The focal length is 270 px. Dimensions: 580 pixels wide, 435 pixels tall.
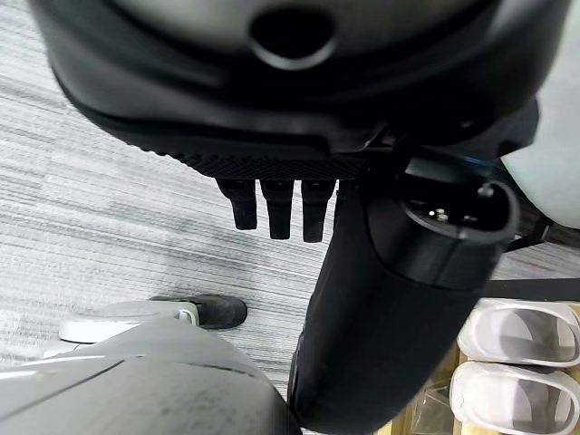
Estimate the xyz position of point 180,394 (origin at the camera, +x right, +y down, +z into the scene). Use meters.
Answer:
(-0.034, 0.046, 0.076)

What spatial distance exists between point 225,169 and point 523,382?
0.479m

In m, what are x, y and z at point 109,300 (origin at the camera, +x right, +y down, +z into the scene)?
(-0.355, 0.130, 0.500)

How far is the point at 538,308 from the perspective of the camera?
365 mm

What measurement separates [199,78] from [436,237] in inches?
2.04

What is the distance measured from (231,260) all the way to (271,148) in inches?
20.45

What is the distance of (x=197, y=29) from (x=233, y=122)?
0.055 feet

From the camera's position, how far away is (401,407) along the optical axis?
0.080 m

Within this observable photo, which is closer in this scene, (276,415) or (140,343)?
(276,415)

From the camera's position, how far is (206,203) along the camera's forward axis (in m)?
0.551

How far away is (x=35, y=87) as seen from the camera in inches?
19.13

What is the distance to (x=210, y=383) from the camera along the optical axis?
0.084 meters

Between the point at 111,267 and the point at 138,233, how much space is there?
0.077 metres

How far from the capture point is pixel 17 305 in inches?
18.28

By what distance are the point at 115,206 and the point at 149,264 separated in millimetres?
123

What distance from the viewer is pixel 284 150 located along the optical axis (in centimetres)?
6.7

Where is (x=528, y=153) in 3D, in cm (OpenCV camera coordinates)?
(47.0, -15.8, 57.5)

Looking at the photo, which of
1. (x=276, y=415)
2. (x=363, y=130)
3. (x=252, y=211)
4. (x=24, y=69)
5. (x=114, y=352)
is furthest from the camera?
(x=24, y=69)

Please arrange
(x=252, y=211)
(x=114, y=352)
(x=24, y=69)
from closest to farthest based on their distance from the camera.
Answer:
(x=114, y=352) → (x=252, y=211) → (x=24, y=69)

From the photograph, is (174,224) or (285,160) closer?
(285,160)

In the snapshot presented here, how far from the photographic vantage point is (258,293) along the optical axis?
22.47 inches

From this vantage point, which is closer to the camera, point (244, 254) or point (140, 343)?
point (140, 343)

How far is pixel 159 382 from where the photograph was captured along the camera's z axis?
0.261ft
